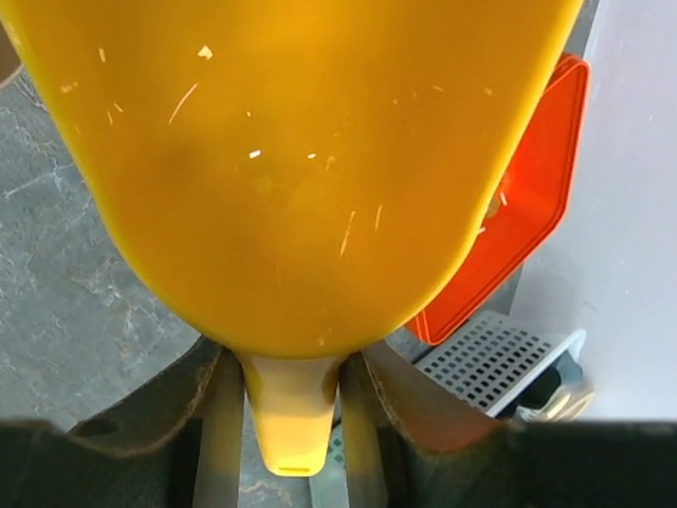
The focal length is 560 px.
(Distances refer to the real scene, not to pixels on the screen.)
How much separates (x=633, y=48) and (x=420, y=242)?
496 mm

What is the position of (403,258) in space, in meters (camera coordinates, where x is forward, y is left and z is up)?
(0.094, -0.011, -0.001)

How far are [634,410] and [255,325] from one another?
72.2 centimetres

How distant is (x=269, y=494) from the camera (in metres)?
0.552

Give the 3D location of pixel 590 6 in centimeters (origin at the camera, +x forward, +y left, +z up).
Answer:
(47.2, -20.9, 20.6)

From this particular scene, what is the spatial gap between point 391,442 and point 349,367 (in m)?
0.041

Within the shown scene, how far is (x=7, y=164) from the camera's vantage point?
0.218 metres

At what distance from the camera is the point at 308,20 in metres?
0.070

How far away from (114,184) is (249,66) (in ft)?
0.086

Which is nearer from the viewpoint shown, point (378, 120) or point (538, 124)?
point (378, 120)

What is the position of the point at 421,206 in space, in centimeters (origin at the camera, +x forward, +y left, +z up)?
(8.8, -1.3, 0.7)

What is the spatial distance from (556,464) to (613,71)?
0.562 meters

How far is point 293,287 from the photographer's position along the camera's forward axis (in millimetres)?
96

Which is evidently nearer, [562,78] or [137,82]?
[137,82]

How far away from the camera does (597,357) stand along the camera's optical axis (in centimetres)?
70.1

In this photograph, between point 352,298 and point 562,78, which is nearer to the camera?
point 352,298

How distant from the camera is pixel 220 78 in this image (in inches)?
2.88

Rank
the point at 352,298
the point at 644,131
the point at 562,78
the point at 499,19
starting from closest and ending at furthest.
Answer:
1. the point at 499,19
2. the point at 352,298
3. the point at 562,78
4. the point at 644,131

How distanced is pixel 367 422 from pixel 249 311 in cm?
2.8

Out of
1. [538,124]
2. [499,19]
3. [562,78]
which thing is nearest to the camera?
[499,19]

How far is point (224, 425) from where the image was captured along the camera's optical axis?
93mm

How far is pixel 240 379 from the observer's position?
115mm

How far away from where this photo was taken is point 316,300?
0.320ft
